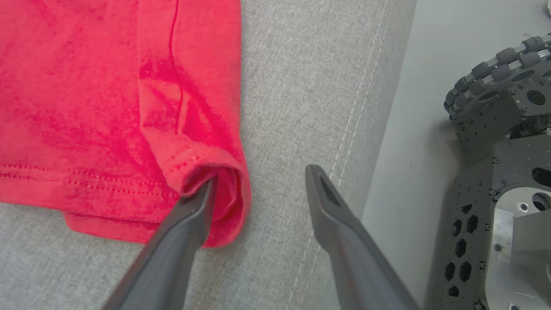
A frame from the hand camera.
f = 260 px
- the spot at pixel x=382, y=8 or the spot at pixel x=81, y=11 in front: spot at pixel x=81, y=11
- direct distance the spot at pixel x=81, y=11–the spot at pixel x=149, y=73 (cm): 6.3
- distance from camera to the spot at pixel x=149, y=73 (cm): 12.7
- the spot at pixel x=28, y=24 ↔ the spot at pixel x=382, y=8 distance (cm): 24.2
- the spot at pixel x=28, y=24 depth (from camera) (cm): 12.8
